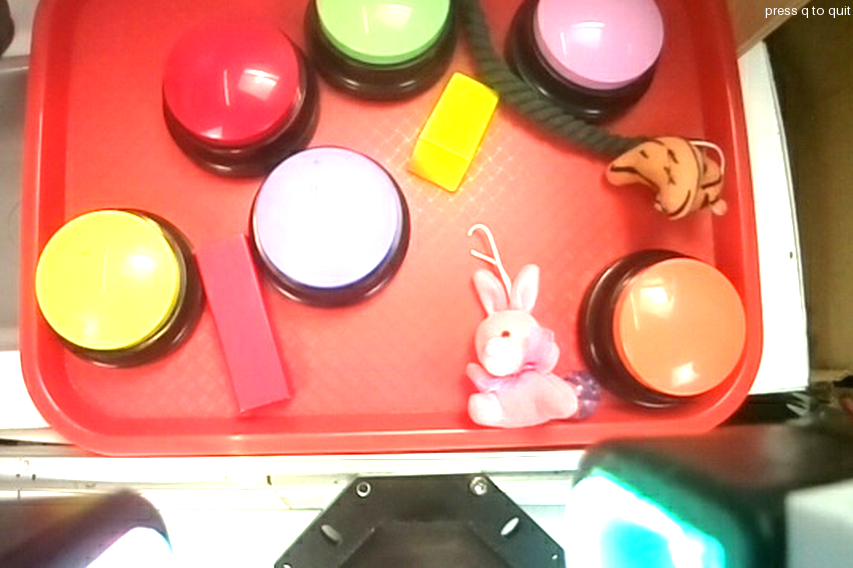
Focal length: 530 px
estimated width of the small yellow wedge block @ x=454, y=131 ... 3 cm.
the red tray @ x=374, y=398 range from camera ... 29 cm.
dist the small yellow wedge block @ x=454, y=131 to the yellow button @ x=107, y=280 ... 19 cm.
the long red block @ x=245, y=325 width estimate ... 3 cm.
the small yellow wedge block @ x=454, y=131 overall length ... 6 cm.
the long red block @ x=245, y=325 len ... 9 cm.
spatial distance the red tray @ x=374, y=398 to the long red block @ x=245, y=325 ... 8 cm.
